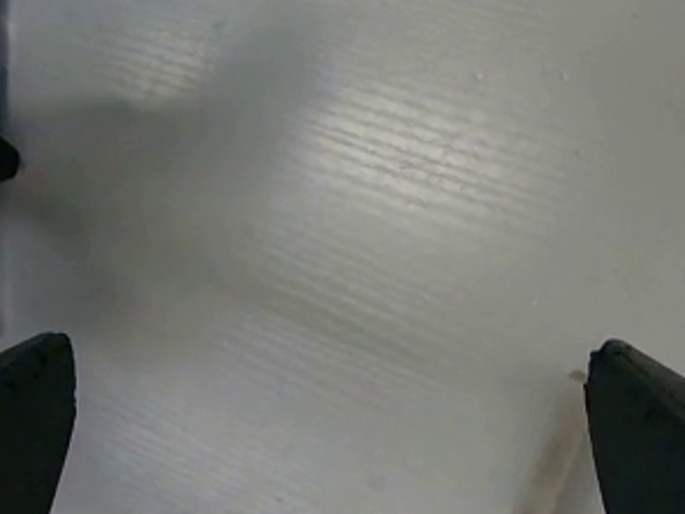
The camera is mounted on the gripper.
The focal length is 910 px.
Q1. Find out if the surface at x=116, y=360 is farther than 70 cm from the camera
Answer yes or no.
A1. No.

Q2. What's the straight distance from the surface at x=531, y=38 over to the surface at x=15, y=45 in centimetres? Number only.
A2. 21.2

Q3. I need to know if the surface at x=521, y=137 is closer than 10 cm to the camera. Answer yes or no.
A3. No.

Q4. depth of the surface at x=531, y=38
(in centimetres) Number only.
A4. 30.2

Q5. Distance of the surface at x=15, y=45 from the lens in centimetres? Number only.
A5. 37.5

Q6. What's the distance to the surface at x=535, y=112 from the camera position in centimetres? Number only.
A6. 30.1

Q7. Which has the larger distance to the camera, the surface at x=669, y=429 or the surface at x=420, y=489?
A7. surface at x=420, y=489

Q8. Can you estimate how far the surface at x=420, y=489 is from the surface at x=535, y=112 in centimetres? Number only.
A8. 13.5

